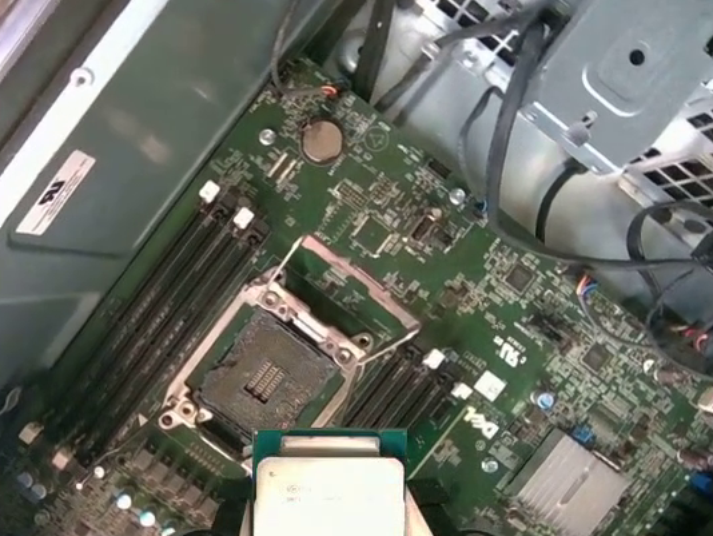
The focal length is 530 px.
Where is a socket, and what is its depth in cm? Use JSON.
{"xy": [267, 378], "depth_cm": 27.3}
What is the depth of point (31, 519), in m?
0.278
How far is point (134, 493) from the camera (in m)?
0.276
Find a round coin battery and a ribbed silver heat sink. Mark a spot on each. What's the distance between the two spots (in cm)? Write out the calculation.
Round coin battery: pixel (321, 138), depth ≈ 26.4 cm
Ribbed silver heat sink: pixel (568, 472), depth ≈ 26.9 cm
Offset across the image ≈ 21.2 cm
Depth offset = 26.9 − 26.4 = 0.5 cm
Total distance = √(offset across the image² + depth offset²) = √(21.2² + 0.5²) = 21.2 cm
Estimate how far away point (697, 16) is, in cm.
18.9
